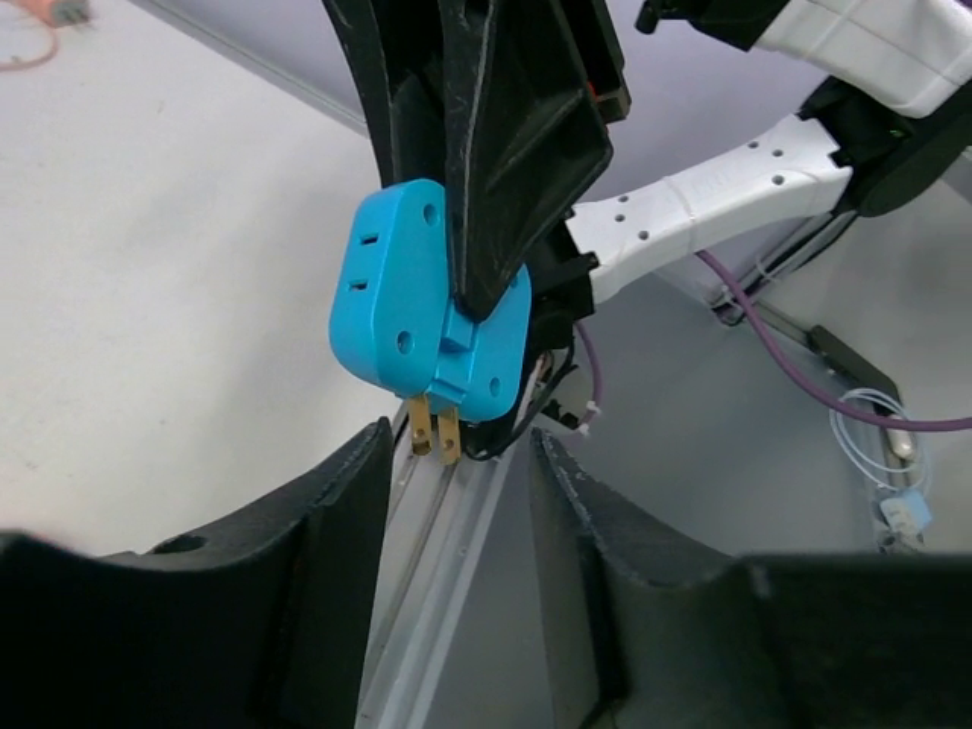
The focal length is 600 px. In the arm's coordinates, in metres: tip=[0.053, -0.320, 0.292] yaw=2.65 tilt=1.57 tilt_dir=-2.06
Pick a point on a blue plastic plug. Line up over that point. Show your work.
Blue plastic plug: at (403, 337)
Where the gripper would land: (281, 669)
Gap right in the picture ≈ -0.020 m, after correcting for the viewing angle (in raw pixels, the point is right of the landing spot)
Gap up in the picture ≈ 0.020 m
Picture right, in the arm's axes = (cos(yaw), sin(yaw)) = (cos(2.65), sin(2.65)) = (-0.882, 0.472)
Picture up, in the arm's axes = (-sin(yaw), cos(yaw)) = (-0.472, -0.882)
Move = gap right × picture right + gap up × picture up = -0.020 × (-0.882, 0.472) + 0.020 × (-0.472, -0.882) = (0.008, -0.027) m
New position = tip + move = (0.053, -0.320) + (0.008, -0.027) = (0.061, -0.347) m
Length of the move = √(0.008² + (-0.027)²) = 0.028 m
Lined up before the move (within 0.02 m)? 0.028 ≥ 0.02, so no
